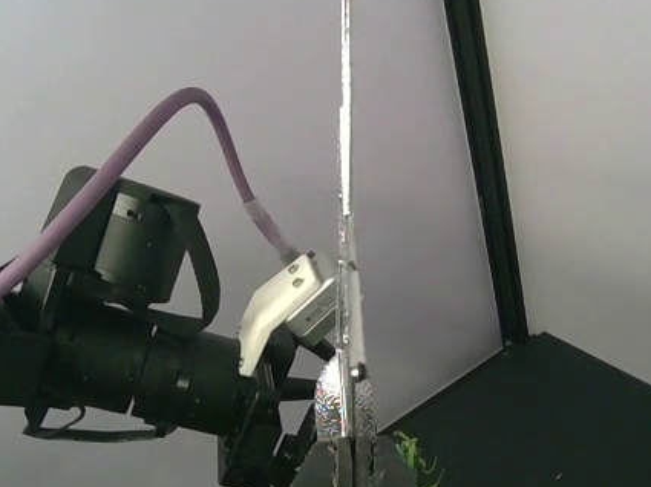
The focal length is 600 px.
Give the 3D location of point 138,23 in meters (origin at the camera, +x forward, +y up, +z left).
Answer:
(0.561, 0.203, 0.173)

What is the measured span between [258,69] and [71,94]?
184 millimetres

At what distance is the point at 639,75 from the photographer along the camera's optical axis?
55.8cm

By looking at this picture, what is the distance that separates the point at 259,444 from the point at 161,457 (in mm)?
427

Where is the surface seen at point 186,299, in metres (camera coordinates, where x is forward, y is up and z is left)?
(0.653, -0.061, 0.151)

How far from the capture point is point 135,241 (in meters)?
0.309

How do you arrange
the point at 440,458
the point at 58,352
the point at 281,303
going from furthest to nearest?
the point at 440,458 > the point at 281,303 > the point at 58,352

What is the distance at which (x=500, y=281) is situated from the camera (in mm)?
858

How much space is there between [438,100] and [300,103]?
0.618 ft

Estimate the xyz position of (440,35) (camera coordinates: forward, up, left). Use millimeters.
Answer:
(719, 247, -137)

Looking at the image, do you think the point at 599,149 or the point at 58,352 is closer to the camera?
the point at 58,352

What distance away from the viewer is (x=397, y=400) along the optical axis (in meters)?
0.845

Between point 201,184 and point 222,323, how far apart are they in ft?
0.534

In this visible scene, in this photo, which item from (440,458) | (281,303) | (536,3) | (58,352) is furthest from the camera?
(440,458)

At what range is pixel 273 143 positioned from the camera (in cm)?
65.5

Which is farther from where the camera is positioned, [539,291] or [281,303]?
[539,291]

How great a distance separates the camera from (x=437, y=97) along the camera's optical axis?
29.14 inches

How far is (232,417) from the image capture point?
1.088 ft

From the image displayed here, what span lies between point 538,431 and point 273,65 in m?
0.519

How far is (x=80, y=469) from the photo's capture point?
2.124 feet

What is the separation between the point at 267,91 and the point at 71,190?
0.368 metres

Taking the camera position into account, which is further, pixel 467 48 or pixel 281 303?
pixel 467 48

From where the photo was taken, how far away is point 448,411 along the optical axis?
77.4 centimetres
